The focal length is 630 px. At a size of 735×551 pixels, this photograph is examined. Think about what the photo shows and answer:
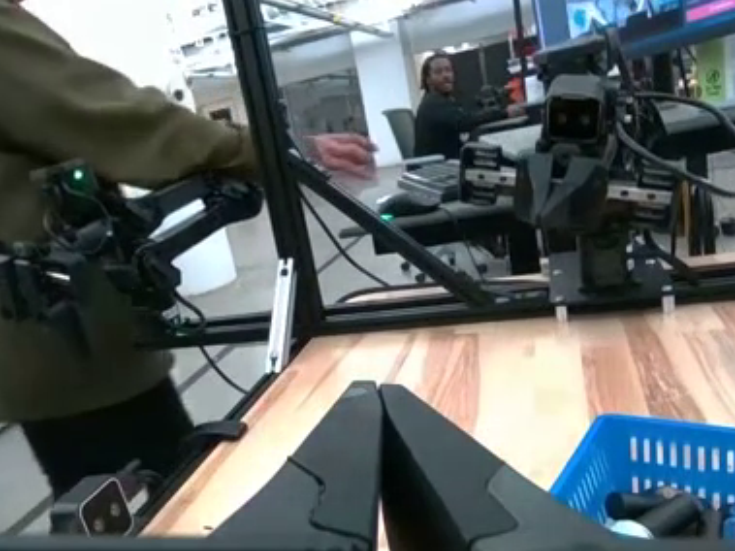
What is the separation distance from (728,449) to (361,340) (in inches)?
17.41

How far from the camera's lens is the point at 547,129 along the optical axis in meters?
0.57

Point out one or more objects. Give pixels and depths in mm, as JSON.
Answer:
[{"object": "olive hoodie", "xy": [6, 163], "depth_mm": 701}]

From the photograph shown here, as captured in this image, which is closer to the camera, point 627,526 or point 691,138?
point 627,526

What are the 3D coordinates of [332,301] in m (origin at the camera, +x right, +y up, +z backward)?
(-0.051, -0.037, -0.880)

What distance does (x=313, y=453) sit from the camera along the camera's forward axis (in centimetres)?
7.5

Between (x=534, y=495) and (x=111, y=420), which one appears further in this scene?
(x=111, y=420)

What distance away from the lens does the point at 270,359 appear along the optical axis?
27.64 inches

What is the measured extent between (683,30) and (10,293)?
1.03 m

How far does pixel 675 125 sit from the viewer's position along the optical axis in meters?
1.13

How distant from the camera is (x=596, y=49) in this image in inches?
23.14

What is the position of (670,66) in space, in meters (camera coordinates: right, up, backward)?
(0.517, 0.357, -1.134)

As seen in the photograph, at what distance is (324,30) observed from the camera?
187.07 inches

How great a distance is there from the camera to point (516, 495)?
6.7cm

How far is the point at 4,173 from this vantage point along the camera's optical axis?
2.297ft

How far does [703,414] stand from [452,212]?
672 millimetres

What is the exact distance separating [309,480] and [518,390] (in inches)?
20.15

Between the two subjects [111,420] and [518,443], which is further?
[111,420]
